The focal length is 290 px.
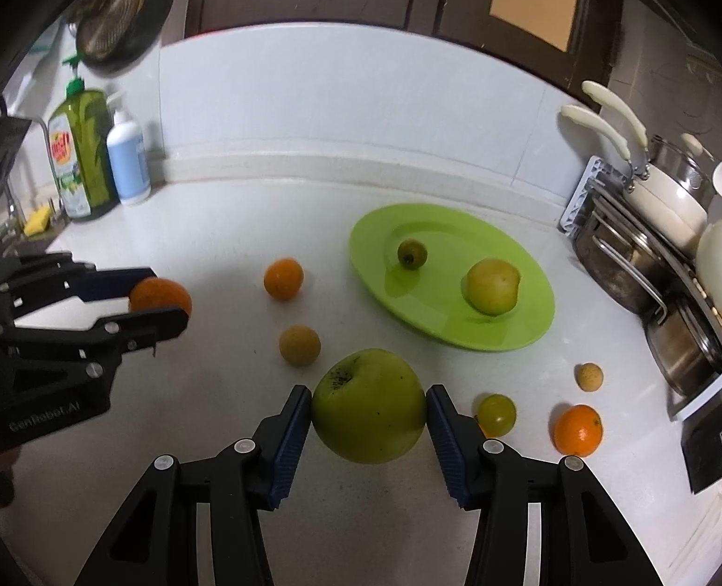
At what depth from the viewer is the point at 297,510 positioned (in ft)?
0.400

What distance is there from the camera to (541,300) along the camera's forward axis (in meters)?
0.253

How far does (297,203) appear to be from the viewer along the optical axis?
14.11 inches

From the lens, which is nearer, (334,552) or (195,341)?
(334,552)

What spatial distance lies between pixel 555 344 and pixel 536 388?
6.7cm

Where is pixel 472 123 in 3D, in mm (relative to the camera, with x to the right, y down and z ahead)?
(164, -259, 357)

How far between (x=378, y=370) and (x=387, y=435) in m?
0.026

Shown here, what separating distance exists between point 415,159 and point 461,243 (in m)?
0.168

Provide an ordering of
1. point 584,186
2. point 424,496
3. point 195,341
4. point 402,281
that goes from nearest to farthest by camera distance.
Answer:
point 424,496 < point 195,341 < point 402,281 < point 584,186

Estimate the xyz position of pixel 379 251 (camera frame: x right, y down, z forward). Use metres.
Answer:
(0.018, -0.040, 0.278)

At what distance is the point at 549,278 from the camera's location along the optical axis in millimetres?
322

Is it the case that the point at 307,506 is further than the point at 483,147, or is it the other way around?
the point at 483,147

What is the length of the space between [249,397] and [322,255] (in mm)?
159

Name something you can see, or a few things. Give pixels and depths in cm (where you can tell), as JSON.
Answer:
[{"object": "yellow-green fruit", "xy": [493, 286], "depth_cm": 21.9}, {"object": "small dark green fruit", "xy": [412, 253], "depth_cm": 26.0}, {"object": "blue-white pump bottle", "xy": [127, 155]}, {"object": "green plate", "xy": [430, 319], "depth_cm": 21.8}, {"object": "tan round fruit", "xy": [298, 345], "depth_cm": 18.1}, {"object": "big green apple", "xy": [369, 405], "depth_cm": 9.7}]

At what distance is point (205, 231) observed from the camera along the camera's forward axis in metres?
0.294

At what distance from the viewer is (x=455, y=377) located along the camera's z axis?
0.199m

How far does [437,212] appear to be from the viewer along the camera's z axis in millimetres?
347

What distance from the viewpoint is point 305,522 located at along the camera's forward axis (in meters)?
0.117
